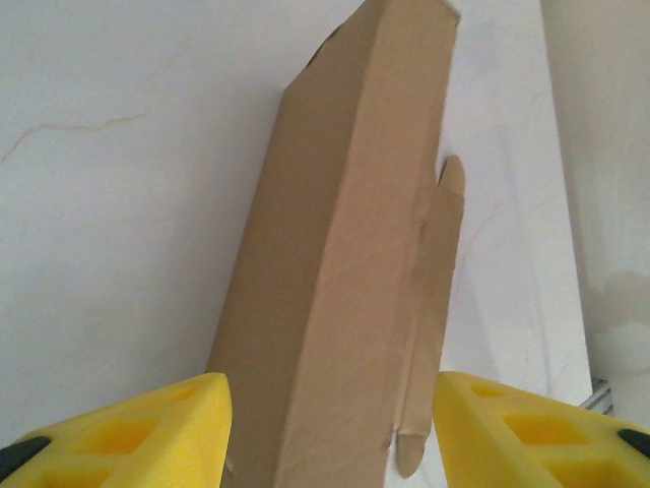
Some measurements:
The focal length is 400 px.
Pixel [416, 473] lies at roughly 41 cm from the camera.
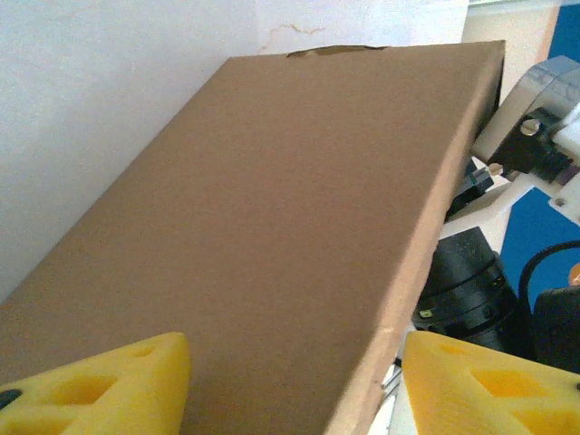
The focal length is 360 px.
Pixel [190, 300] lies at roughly 12 cm from the camera.
